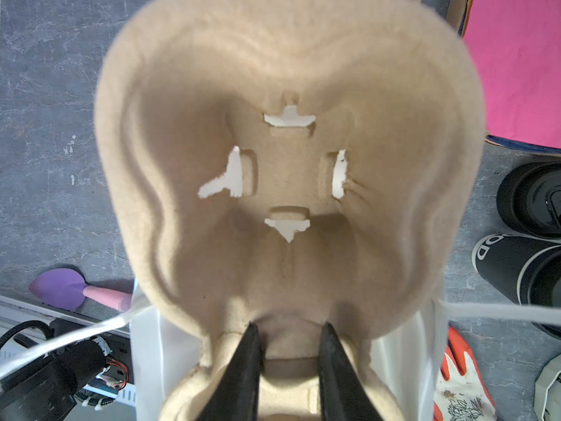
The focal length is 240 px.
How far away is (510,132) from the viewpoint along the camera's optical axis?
26.0cm

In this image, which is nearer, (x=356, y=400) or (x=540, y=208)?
(x=356, y=400)

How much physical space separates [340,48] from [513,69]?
33.3 cm

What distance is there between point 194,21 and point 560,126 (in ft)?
1.28

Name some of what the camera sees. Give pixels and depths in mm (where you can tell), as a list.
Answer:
- takeout coffee (549,198): 267 mm
- tan moulded-pulp two-cup tray (286,175)

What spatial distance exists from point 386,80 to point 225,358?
4.12 inches

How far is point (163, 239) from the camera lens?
0.08 metres

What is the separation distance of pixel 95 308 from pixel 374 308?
535 mm

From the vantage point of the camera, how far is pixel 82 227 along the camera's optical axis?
17.06 inches

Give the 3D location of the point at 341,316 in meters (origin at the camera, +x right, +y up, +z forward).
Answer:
(0.023, -0.037, 0.090)

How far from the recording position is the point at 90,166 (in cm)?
41.7

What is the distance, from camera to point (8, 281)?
1.566 ft

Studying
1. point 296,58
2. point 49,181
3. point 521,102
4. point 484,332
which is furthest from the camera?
point 49,181

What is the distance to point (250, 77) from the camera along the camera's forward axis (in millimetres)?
66

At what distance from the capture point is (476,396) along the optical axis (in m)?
0.33

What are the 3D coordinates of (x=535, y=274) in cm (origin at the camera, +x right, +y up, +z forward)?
(24.3, -5.7, 21.8)

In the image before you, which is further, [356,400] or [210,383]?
[210,383]

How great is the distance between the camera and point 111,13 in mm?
378
